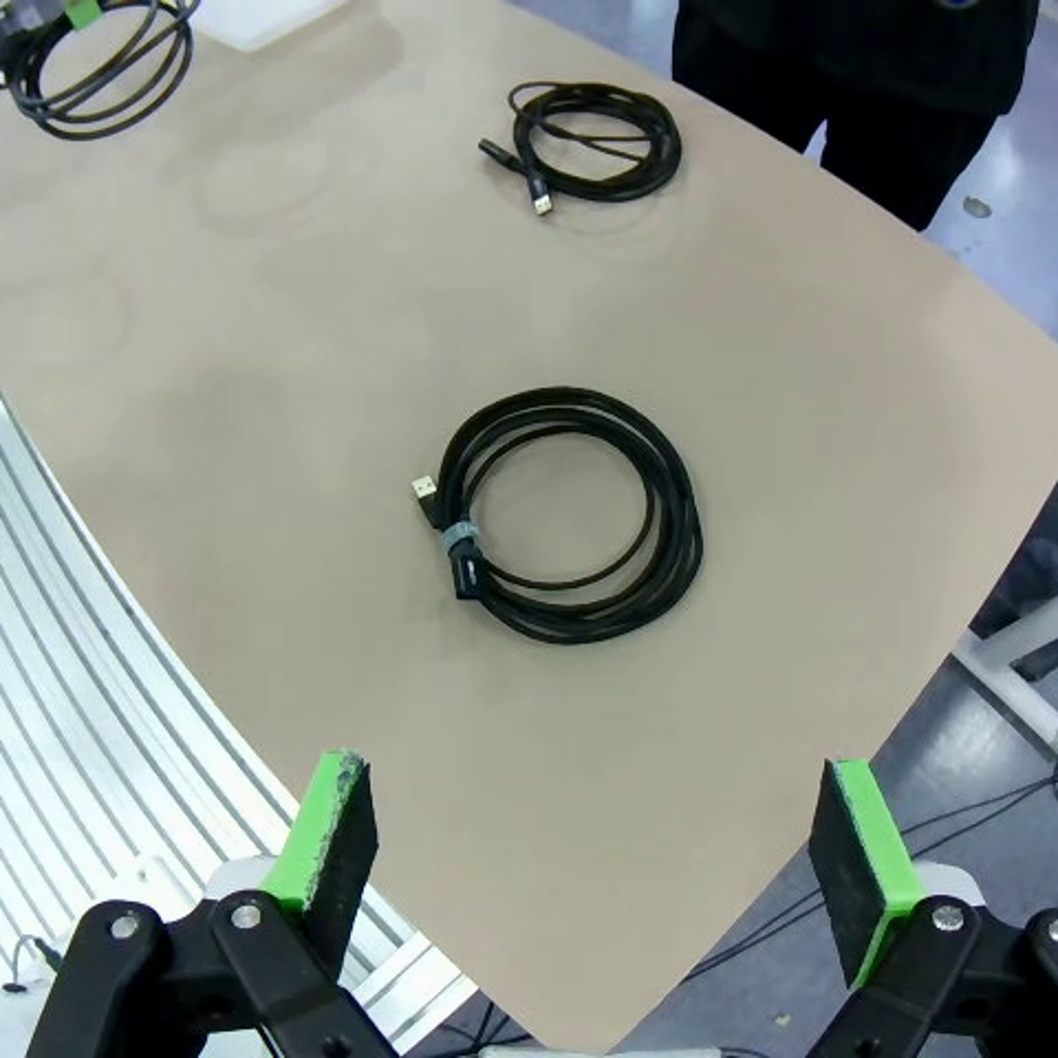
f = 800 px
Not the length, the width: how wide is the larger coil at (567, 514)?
I'd put it at 14.8 cm.
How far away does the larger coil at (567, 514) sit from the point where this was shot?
That's 47.5 cm.
